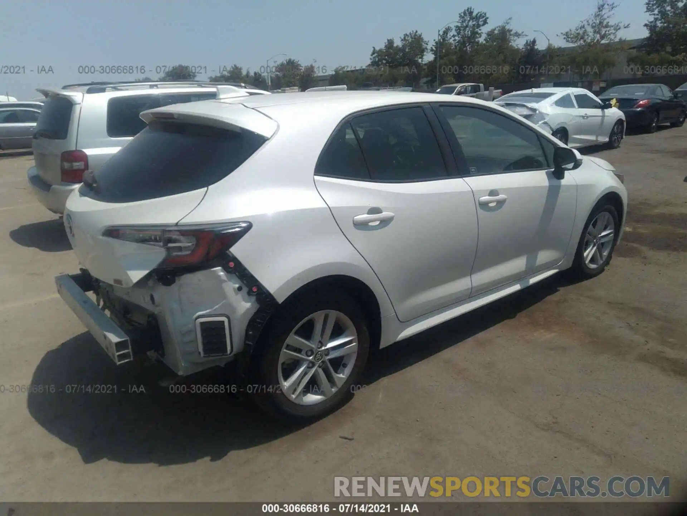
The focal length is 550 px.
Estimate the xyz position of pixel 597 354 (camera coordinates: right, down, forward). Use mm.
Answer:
(1823, 694, 3977)

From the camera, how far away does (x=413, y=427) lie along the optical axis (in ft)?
10.6

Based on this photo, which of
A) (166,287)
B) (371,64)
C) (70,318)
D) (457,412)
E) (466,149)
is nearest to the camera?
(166,287)

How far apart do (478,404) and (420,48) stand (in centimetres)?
5951

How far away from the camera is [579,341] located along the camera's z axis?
4180 millimetres

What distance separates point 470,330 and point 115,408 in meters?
2.64

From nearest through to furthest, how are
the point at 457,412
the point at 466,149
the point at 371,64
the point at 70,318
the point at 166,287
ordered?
1. the point at 166,287
2. the point at 457,412
3. the point at 466,149
4. the point at 70,318
5. the point at 371,64

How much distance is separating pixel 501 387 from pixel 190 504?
6.68 ft

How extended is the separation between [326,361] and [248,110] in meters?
1.53

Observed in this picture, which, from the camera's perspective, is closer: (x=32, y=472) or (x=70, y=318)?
(x=32, y=472)

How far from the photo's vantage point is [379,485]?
2.81 m

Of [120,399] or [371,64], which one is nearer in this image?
[120,399]

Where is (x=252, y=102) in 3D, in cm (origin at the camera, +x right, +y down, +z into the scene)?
(-57, -98, 348)

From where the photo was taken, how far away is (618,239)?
5.48 meters

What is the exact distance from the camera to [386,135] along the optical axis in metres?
3.56

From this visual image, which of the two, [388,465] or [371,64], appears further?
[371,64]

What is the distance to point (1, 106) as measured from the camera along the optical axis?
1780cm

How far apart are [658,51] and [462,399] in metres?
60.1

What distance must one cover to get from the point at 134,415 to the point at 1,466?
713 mm

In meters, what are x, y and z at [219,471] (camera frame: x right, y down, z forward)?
(-0.65, 1.12, 2.89)

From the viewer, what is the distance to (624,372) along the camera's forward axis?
3.73 meters

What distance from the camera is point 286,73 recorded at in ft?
140

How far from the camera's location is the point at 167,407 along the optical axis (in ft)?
11.5
